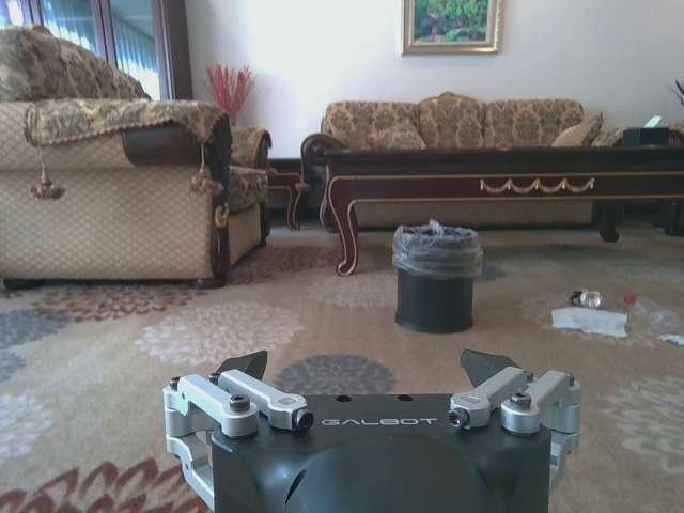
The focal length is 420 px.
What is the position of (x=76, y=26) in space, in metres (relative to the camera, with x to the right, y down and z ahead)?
(-2.029, -1.797, 3.169)

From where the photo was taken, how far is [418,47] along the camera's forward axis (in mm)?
3499

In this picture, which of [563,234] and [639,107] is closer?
[563,234]

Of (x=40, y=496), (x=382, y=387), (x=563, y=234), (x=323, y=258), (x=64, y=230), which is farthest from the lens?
(x=563, y=234)

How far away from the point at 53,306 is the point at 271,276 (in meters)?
0.779

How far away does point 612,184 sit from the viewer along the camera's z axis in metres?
1.677

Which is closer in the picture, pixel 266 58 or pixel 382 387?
pixel 382 387

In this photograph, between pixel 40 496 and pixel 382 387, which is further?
pixel 382 387

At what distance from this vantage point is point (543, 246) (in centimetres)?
233.8

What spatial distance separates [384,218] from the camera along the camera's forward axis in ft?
9.392

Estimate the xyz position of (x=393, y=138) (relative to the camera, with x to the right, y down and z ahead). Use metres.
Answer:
(0.378, -0.932, 3.160)

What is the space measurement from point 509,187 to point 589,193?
0.970 feet

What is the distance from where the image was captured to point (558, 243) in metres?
2.399

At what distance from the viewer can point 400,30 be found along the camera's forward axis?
3476 mm

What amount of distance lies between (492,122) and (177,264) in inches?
109.29

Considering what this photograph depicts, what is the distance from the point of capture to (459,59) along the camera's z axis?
3.515 m

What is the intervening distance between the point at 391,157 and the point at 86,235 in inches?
45.65

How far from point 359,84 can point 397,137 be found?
2.463ft

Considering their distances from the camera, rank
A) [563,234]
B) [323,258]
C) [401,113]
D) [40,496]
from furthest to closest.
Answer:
[401,113] > [563,234] > [323,258] > [40,496]

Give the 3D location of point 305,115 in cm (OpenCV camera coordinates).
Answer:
(-33.2, -126.9, 363.9)

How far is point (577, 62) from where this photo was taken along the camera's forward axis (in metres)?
3.487

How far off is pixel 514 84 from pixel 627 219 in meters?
1.428

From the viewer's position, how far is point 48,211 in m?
1.502
